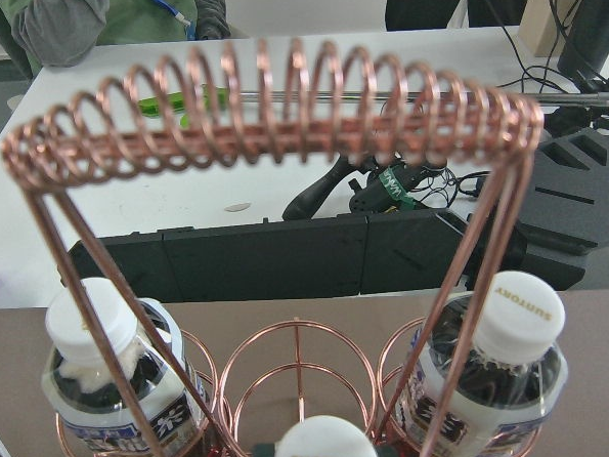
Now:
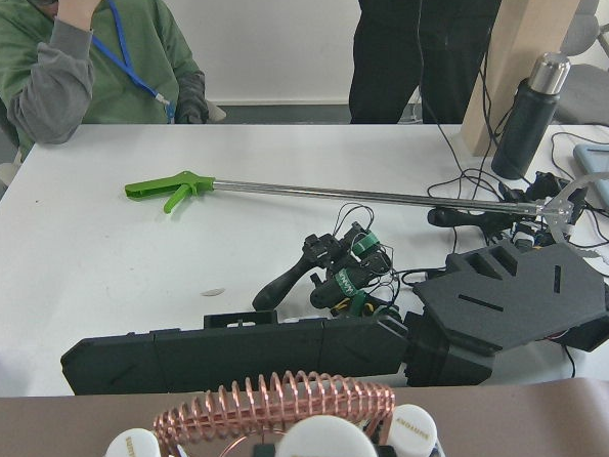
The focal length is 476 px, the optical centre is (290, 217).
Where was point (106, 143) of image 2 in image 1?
[119, 62]
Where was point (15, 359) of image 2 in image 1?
[20, 280]
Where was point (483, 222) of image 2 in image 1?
[553, 123]
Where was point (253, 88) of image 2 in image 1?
[280, 26]
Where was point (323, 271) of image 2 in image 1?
[364, 176]
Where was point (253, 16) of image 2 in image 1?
out of view
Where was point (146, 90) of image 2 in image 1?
[165, 8]
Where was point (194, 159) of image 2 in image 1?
[214, 73]
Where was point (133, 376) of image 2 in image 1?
[144, 287]
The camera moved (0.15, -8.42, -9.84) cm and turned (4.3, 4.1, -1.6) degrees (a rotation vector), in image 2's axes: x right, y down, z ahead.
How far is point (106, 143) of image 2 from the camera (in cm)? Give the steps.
Match in image 1: (119, 62)
Lens distortion: small
With the camera's turn undone = (119, 62) rotated by (-4.3, -4.1, 1.6) degrees = (88, 92)
Parallax in y = 92 − 143 = -51 px
Pixels from centre = 92 − 217 = -125 px
Depth = (focal length × move down − pixels from centre × move ahead) / parallax = (476 × (-8.42) − (-125) × (-9.84)) / (-51) = (-4007.92 − 1230) / (-51) = -5237.92 / (-51) = 102.7 cm
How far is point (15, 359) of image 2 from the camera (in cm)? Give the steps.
Match in image 1: (20, 280)
Lens distortion: small
With the camera's turn undone = (20, 280) rotated by (-4.3, -4.1, 1.6) degrees = (-33, 312)
Parallax in x = -33 − 15 = -48 px
Pixels from centre = -33 − 290 = -323 px
Depth = (focal length × move right − pixels from centre × move ahead) / parallax = (476 × 0.15 − (-323) × (-9.84)) / (-48) = (71.4 − 3178.32) / (-48) = -3106.92 / (-48) = 64.7 cm
